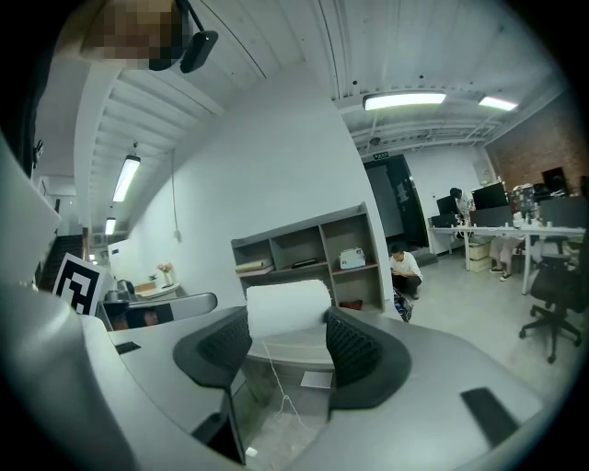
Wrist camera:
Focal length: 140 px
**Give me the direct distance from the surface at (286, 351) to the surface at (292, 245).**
59.0 centimetres

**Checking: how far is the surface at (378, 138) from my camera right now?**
186.9 centimetres

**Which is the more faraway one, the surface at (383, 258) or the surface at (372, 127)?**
the surface at (372, 127)

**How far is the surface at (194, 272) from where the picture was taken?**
122.6 centimetres

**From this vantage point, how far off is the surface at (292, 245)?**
88.1 centimetres

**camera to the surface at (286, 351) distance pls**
49.8 centimetres

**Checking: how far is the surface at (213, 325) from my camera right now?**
6.8 centimetres

